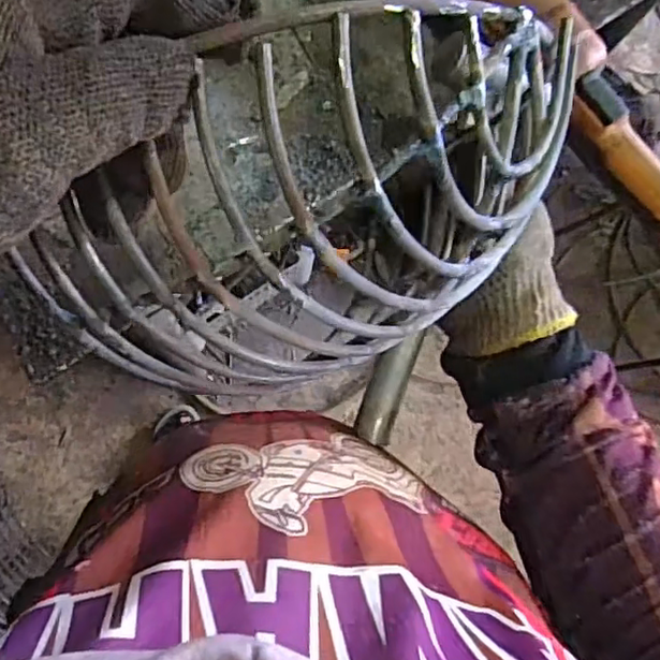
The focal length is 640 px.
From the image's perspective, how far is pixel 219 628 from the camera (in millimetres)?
245

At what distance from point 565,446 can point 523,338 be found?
61mm

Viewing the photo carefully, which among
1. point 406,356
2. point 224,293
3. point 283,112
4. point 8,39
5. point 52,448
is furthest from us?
point 52,448

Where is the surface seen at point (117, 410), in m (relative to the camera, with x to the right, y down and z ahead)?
(-0.430, 0.160, 1.263)

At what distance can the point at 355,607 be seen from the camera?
0.875 feet

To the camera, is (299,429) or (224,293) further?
(299,429)

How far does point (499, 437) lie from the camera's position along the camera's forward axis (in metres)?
0.38

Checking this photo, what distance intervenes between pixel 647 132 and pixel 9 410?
4.899 feet

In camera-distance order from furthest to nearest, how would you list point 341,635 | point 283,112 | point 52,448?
point 52,448
point 283,112
point 341,635

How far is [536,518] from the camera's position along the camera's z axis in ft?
1.22

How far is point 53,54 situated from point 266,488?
0.707 feet

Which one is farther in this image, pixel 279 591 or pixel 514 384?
pixel 514 384

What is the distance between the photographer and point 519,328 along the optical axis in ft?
1.22

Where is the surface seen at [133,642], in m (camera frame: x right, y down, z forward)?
(-0.071, 0.111, 0.232)

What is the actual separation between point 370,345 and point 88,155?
154 mm

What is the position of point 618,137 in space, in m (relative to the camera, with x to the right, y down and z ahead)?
(0.189, -0.129, 0.434)

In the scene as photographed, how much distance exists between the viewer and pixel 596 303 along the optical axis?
1.43 meters

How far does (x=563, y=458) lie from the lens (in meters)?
0.36

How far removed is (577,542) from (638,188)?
0.760 feet

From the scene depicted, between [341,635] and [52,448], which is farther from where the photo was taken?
[52,448]

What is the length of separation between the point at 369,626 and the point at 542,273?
8.26 inches

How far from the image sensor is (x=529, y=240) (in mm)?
359

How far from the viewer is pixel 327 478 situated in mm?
328
